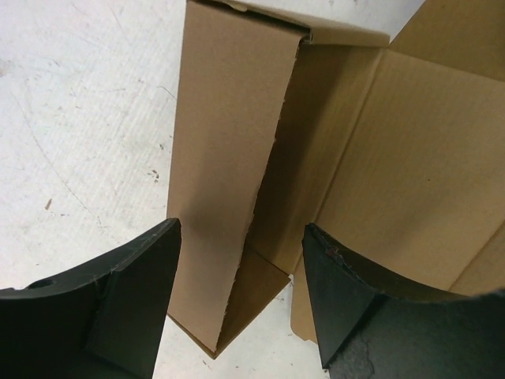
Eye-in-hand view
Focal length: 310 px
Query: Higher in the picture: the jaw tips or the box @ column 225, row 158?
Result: the box @ column 225, row 158
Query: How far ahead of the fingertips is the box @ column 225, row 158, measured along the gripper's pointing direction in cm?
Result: 0.9 cm
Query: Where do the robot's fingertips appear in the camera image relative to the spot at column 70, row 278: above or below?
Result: above
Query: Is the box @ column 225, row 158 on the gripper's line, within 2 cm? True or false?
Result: false
